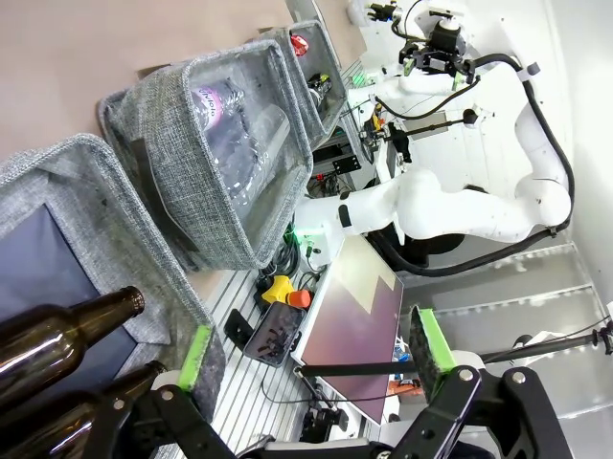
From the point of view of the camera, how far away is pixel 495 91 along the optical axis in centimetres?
275.5

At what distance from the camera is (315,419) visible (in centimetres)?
78.7

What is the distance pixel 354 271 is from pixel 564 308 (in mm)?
2715

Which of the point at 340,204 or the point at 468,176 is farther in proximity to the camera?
the point at 468,176

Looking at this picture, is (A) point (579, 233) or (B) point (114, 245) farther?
(A) point (579, 233)

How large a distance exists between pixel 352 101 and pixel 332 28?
425mm

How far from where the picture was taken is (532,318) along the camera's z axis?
265.8 centimetres

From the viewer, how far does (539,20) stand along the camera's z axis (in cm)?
226.8

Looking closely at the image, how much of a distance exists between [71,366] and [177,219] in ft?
0.556

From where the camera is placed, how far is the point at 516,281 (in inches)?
118.94

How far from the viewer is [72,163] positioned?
22.5 cm

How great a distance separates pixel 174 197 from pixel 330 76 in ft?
2.140

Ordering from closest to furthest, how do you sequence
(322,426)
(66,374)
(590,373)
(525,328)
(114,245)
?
1. (66,374)
2. (114,245)
3. (322,426)
4. (590,373)
5. (525,328)

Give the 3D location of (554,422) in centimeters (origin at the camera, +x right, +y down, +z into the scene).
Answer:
(6.6, 5.0, 6.5)

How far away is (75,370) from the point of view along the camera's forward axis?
0.682 feet

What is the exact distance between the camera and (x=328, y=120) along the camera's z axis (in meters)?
0.712

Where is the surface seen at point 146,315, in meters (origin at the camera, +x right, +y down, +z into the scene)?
(-0.151, 0.076, 0.297)

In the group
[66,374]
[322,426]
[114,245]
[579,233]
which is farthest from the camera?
[579,233]

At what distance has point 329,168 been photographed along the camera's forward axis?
81.24 inches

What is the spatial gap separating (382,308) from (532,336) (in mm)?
2325

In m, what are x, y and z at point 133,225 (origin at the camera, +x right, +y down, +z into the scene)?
(-0.139, -0.008, 0.255)

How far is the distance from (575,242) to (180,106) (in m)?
4.220

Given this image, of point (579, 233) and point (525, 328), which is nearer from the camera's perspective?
point (525, 328)
